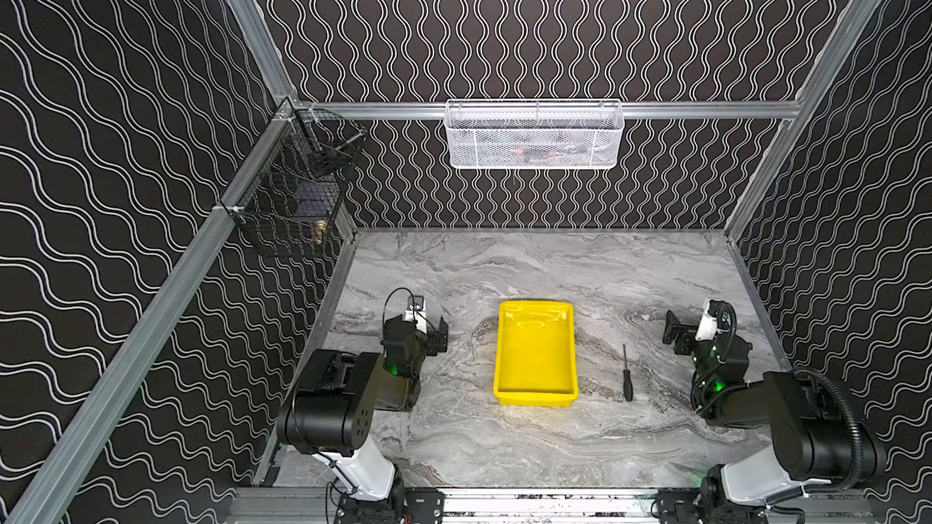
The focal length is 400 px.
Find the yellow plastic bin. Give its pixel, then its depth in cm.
(534, 365), 94.5 cm
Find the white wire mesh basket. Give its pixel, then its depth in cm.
(592, 140), 88.1 cm
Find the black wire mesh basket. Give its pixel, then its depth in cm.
(289, 189), 96.1 cm
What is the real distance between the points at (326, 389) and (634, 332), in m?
0.721
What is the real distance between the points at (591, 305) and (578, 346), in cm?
12.9
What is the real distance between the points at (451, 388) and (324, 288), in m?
0.505
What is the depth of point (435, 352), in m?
0.897
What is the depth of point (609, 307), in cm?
106.2
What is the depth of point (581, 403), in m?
0.897
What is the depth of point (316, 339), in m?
1.043
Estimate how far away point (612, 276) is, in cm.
112.7
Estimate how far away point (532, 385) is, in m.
0.920
